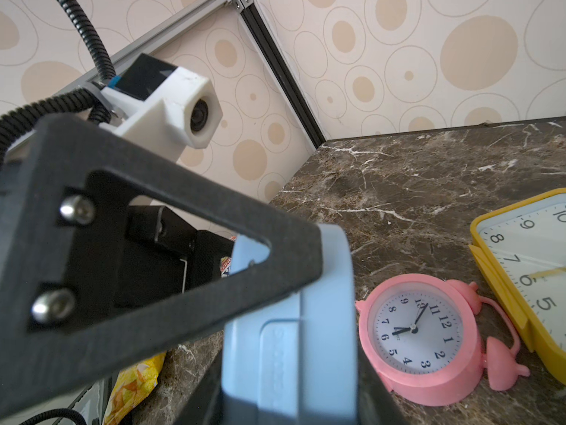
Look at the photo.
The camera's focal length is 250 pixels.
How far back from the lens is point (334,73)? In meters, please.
0.604
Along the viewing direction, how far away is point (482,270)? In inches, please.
9.1
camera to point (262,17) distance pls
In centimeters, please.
63.2
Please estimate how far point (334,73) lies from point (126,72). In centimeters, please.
56.3
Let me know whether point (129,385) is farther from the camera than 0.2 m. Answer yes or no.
yes
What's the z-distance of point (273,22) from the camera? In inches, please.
24.5
